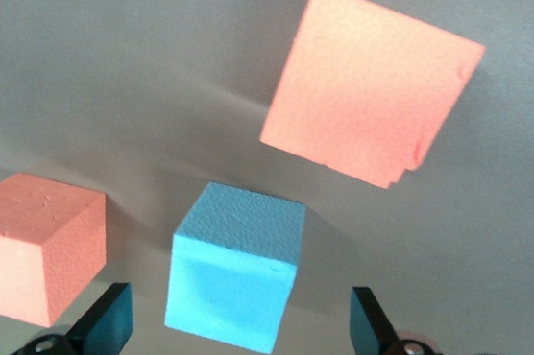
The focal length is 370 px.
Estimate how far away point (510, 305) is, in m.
0.227
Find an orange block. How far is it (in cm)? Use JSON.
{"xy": [30, 237], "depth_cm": 19.4}
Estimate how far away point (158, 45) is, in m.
0.199
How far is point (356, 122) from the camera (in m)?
0.136
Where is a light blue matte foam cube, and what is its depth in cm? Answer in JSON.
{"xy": [237, 240], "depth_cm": 18.0}
